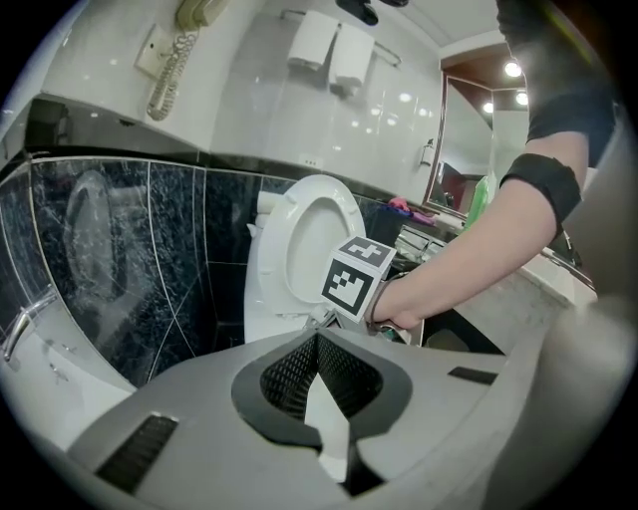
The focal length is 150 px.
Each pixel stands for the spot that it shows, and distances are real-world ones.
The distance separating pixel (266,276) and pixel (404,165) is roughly 863mm.
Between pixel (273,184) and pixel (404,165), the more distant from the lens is pixel (404,165).
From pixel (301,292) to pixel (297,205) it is 276mm.
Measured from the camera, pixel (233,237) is 597mm away.
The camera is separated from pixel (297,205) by 395mm.
